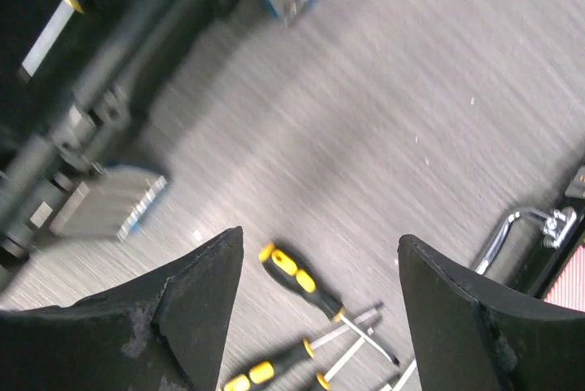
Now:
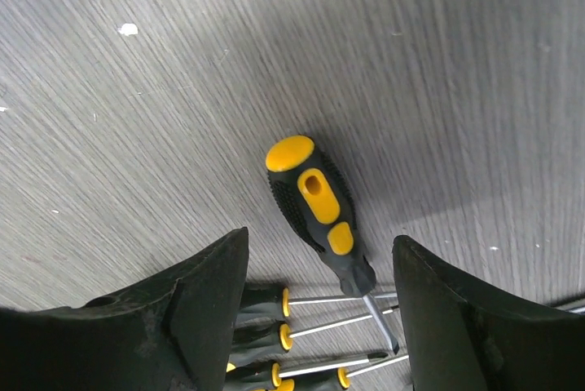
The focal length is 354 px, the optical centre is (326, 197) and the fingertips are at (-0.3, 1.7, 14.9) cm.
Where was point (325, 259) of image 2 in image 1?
[306, 298]
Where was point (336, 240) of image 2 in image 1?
[304, 283]
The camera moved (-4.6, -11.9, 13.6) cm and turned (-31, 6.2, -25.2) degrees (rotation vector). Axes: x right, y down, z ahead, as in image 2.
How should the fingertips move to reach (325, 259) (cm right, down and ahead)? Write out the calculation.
Match in image 1: (306, 298)
Lens distortion: small
Without the rotation = (306, 298) rotated by (31, -6.2, 25.2) degrees = (268, 80)
Shift in y = 80 - 259 = -179 px
Pixels from centre = 80 - 197 = -117 px
Depth = (focal length · move down - pixels from centre · move ahead) / shift = (354 · (-11.9) - (-117) · 13.6) / (-179) = (-4212.6 - (-1591.2)) / (-179) = -2621.4 / (-179) = 14.6 cm
Right of the camera = (x - centre x) · depth / focal length = (325 - 326) · 14.6 / 354 = 0.0 cm
Down from the camera = (y - centre y) · depth / focal length = (259 - 197) · 14.6 / 354 = 2.6 cm
From the fingertips = (right, down, depth) - fingertips = (0.0, 2.6, 14.6) - (-0.3, 1.7, 14.9) = (0.3, 0.9, -0.3) cm
Would closing now pinch that exact spot? yes
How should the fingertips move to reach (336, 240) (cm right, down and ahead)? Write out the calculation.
Match in image 1: (304, 283)
Lens distortion: small
Without the rotation = (304, 283) rotated by (31, -6.2, 25.2) degrees = (272, 65)
Shift in y = 65 - 240 = -175 px
Pixels from centre = 65 - 197 = -132 px
Depth = (focal length · move down - pixels from centre · move ahead) / shift = (354 · (-11.9) - (-132) · 13.6) / (-175) = (-4212.6 - (-1795.2)) / (-175) = -2417.4 / (-175) = 13.8 cm
Right of the camera = (x - centre x) · depth / focal length = (336 - 326) · 13.8 / 354 = 0.4 cm
Down from the camera = (y - centre y) · depth / focal length = (240 - 197) · 13.8 / 354 = 1.7 cm
From the fingertips = (right, down, depth) - fingertips = (0.4, 1.7, 13.8) - (-0.3, 1.7, 14.9) = (0.7, 0.0, -1.1) cm
Would closing now pinch that exact spot? yes
